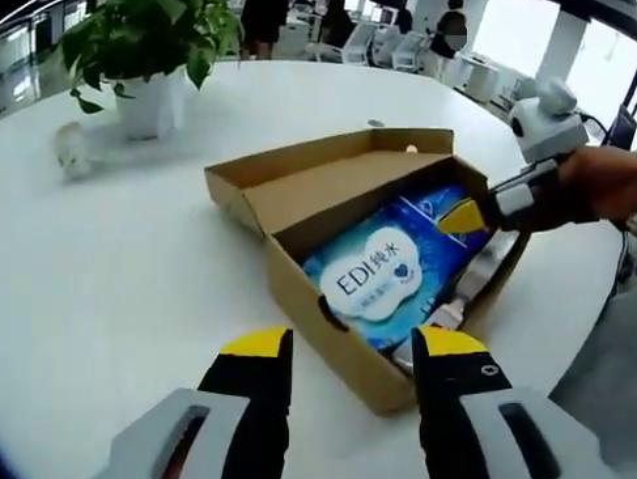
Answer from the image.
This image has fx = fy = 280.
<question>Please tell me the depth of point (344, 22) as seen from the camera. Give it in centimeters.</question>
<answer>about 233.2 cm</answer>
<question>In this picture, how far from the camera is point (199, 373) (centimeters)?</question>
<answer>about 20.7 cm</answer>
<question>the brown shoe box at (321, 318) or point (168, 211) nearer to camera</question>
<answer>the brown shoe box at (321, 318)</answer>
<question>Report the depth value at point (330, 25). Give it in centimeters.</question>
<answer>about 243.2 cm</answer>
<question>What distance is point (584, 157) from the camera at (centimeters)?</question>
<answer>about 15.1 cm</answer>
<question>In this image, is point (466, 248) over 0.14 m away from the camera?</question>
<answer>yes</answer>
